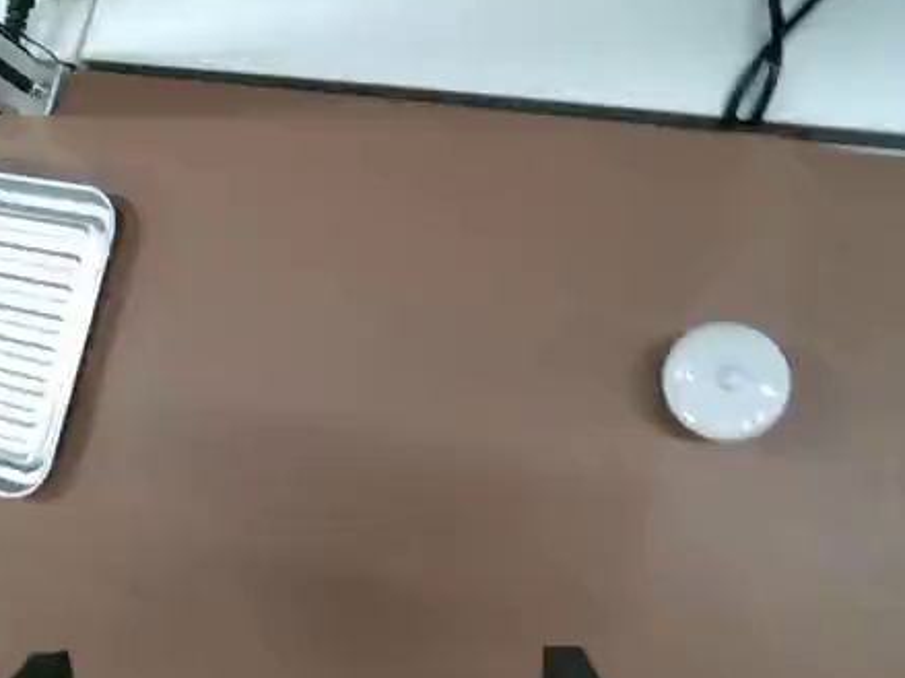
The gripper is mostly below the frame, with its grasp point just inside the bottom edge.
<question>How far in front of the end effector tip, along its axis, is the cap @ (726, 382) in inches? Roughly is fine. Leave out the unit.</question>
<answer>8</answer>
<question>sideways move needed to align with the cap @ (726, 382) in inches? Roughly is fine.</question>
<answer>right 7</answer>
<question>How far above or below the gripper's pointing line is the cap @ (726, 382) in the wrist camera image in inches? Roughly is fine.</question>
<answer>up 1</answer>
